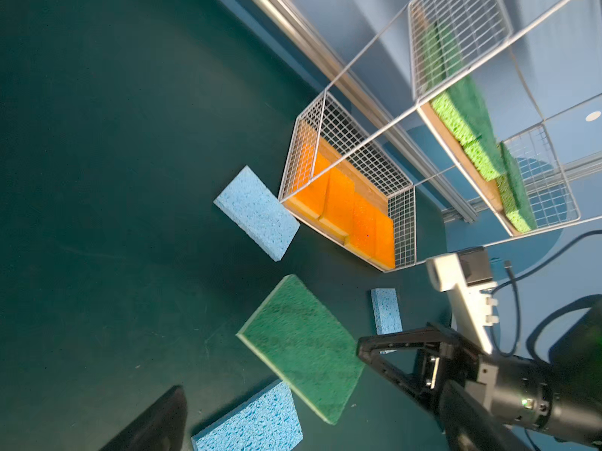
**How far from the camera would you say the point at [31, 116] is?**
253 millimeters.

**More than 600 millimeters between the camera and the point at [454, 127]?**
No.

**Please report the distance between the lens and the point at [116, 186].**
276 millimeters.

**In this picture, how far from the camera is the point at [558, 38]?**
445 millimeters.

**Which is closer to the camera if you compare the point at [554, 357] and the point at [235, 305]?**
The point at [554, 357].

**Is the point at [71, 74] more than 100 millimeters from where the picture was taken?**
Yes.

**Estimate, in the real 3D scene, the distance from the point at [116, 186] to the point at [235, 305].**
176 millimeters.

